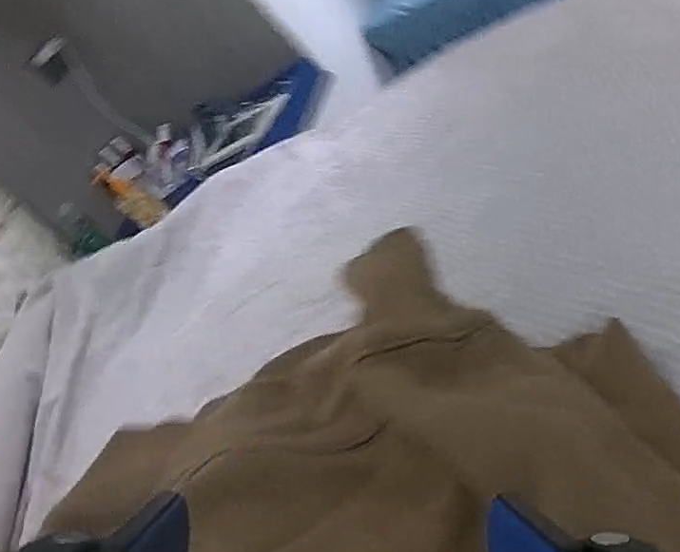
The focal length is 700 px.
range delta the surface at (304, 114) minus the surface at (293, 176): 52 cm
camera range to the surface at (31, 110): 134 cm
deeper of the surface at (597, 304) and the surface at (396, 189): the surface at (396, 189)
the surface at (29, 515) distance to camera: 63 cm
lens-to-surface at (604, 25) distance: 50 cm
